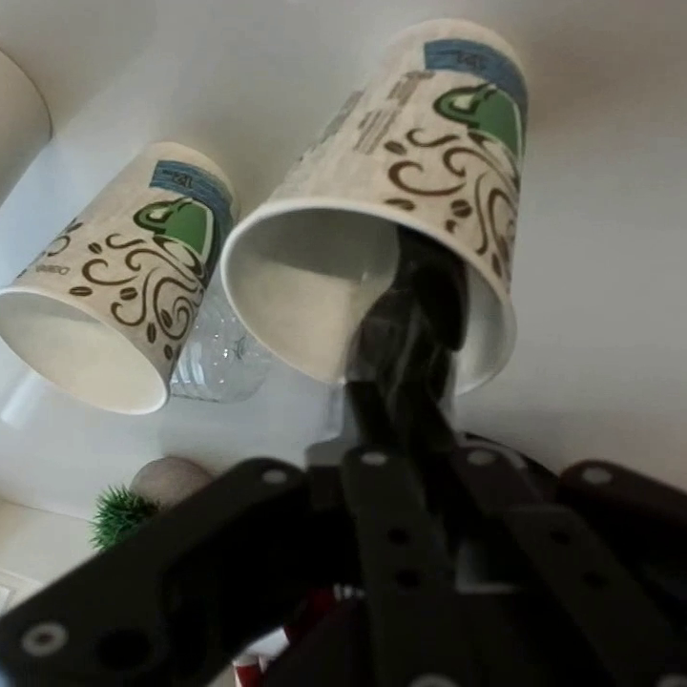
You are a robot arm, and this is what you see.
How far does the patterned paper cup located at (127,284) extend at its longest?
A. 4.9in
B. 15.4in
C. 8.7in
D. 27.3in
A. 4.9in
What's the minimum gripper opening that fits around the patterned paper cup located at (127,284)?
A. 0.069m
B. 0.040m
A. 0.069m
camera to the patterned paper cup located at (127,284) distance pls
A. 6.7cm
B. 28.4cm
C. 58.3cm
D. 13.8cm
B. 28.4cm
